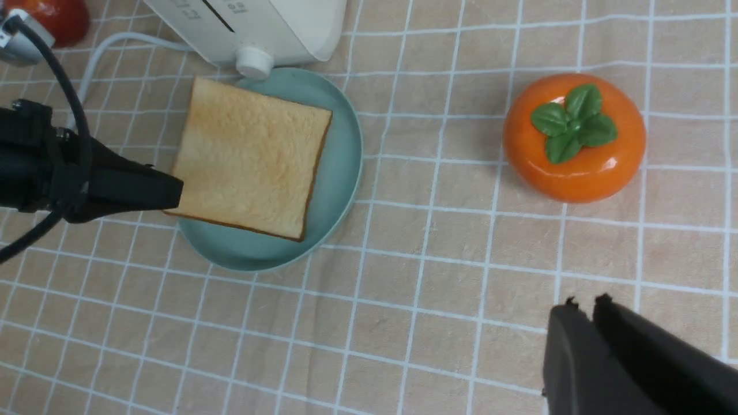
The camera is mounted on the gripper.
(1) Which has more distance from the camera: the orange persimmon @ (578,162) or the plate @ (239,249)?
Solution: That's the plate.
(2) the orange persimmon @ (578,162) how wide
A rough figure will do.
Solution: My estimate is 9 cm.
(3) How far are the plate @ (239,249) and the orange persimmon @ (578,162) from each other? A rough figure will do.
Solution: 29 cm
